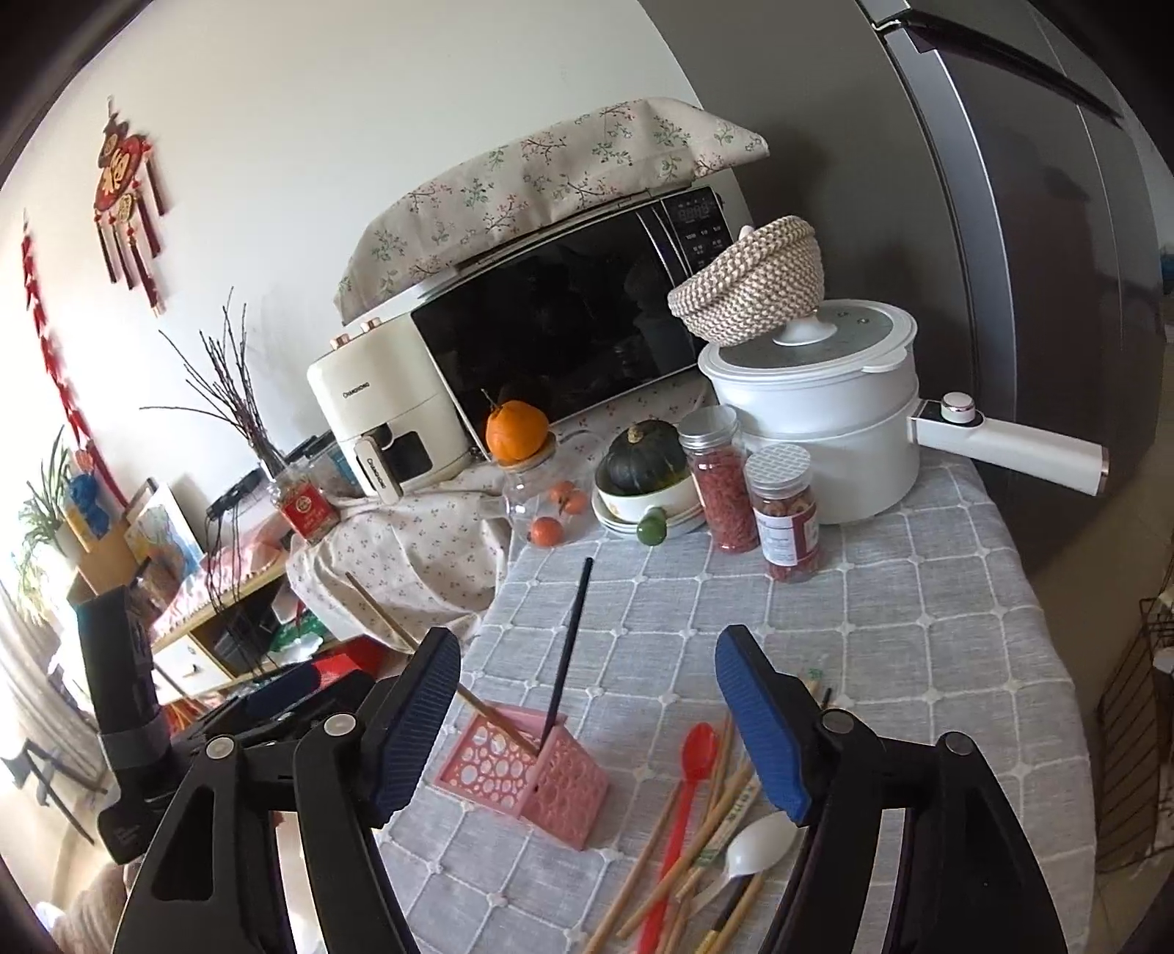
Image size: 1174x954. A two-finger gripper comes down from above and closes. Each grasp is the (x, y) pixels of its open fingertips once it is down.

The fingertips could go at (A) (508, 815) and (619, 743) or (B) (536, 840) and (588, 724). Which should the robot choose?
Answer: B

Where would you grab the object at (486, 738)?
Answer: [[456, 806], [519, 703]]

